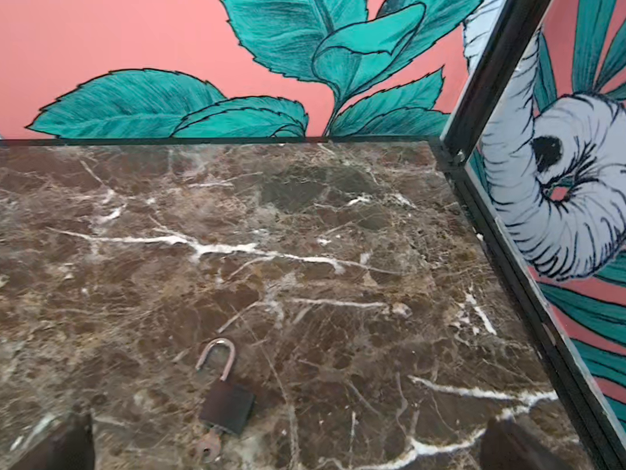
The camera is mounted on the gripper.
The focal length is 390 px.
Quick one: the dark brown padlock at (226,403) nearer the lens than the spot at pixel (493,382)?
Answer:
Yes
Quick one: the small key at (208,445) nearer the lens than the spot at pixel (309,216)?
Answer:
Yes
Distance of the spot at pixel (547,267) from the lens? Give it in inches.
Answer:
17.0 in from the camera.
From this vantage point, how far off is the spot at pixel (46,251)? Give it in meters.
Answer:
It's roughly 0.339 m from the lens.
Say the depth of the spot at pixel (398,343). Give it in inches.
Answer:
About 13.2 in from the camera.
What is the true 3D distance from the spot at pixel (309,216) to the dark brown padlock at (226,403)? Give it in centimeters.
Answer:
Just about 19.1 cm.
